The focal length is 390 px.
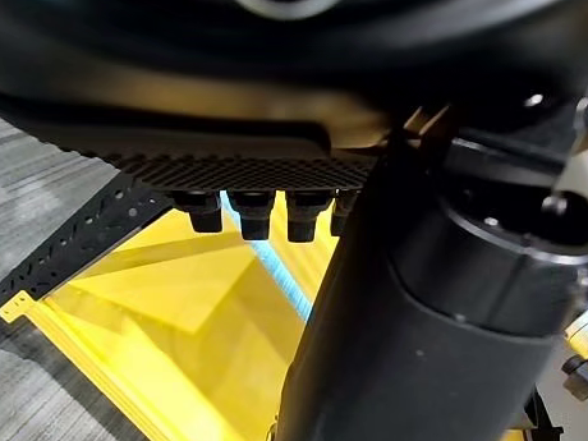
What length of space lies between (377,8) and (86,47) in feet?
0.113

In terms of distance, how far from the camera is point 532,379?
0.062 meters

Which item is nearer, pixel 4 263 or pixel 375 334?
pixel 375 334

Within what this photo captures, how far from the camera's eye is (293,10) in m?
0.046

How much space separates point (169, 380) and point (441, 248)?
1.977 ft

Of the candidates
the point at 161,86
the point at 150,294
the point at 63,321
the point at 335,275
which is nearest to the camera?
the point at 161,86

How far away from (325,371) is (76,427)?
69.1 centimetres

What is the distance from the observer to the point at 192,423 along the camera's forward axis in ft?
1.845

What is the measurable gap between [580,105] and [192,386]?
0.640m

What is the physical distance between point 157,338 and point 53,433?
0.708 ft

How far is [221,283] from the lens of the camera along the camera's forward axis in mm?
745

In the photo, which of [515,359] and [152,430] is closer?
[515,359]

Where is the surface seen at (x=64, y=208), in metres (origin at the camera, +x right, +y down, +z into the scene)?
(-0.451, -0.021, 0.758)

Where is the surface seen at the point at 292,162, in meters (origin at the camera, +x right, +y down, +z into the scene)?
(0.000, -0.010, 0.073)

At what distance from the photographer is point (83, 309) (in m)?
0.519

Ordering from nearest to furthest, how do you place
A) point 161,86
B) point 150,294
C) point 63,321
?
point 161,86
point 63,321
point 150,294

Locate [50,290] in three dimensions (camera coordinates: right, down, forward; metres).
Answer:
(-0.297, 0.086, 0.459)

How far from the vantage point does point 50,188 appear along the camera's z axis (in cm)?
75.6

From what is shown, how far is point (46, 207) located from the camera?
0.732 meters

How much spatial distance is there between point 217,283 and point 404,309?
70.2 centimetres

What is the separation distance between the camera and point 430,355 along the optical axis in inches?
2.46

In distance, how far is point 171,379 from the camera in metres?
0.570

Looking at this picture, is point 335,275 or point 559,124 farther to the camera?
point 335,275
